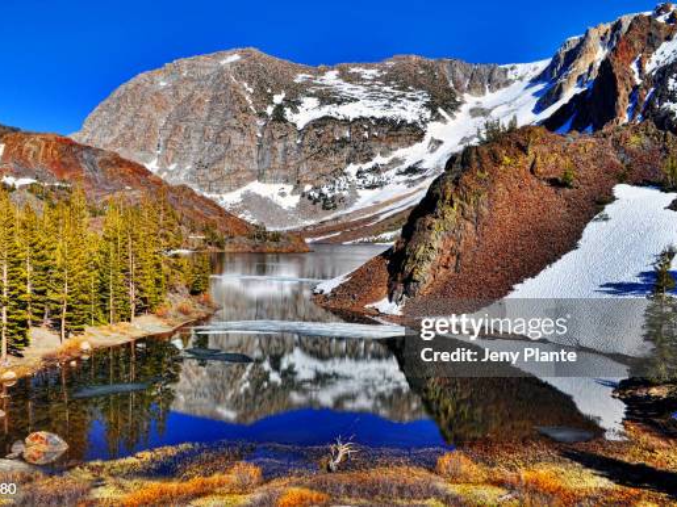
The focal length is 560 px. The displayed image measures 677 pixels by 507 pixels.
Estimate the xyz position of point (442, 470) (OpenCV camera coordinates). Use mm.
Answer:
(4540, 9518, 24705)

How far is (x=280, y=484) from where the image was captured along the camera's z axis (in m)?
22.9

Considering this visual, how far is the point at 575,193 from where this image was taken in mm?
70629

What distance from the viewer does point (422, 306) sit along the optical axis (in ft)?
216

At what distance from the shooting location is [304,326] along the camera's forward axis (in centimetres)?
6268

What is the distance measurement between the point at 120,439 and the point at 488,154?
2433 inches

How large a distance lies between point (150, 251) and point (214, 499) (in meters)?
50.6

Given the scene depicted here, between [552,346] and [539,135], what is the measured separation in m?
38.4

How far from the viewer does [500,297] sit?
196ft

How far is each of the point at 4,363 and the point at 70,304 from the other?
31.5ft

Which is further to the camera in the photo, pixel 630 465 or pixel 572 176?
pixel 572 176

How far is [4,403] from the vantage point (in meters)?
33.5

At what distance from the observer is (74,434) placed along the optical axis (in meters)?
29.2

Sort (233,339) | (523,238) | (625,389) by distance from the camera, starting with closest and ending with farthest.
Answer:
(625,389) < (233,339) < (523,238)

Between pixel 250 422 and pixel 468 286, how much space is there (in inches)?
1485

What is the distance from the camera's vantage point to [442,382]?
4061 centimetres

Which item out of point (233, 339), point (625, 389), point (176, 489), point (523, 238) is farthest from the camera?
point (523, 238)

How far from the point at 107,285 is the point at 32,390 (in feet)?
72.8

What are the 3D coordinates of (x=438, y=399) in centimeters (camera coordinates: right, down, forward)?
(647, 950, 3660)

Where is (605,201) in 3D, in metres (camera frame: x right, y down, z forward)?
(31.74, -6.17, 67.40)

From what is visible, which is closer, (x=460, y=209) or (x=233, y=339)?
(x=233, y=339)

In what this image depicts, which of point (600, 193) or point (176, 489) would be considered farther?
point (600, 193)

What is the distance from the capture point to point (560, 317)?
5322 centimetres
